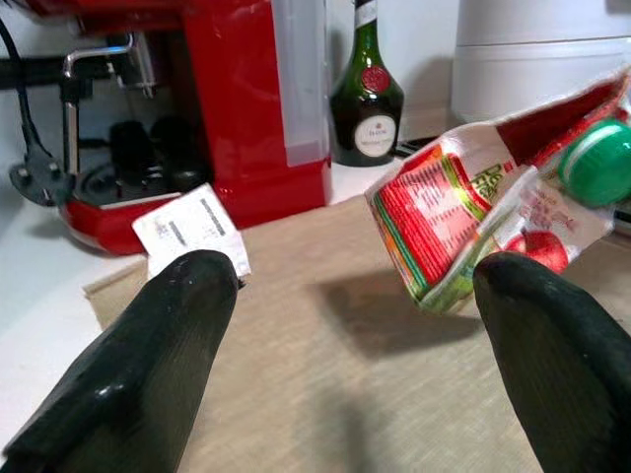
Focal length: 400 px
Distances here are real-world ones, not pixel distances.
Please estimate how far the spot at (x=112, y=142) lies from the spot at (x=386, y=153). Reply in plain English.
It comes to 13.8 inches.

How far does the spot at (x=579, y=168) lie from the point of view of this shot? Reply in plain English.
Maybe 6.5 inches.

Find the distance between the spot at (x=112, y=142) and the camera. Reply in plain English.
19.4 inches or so.

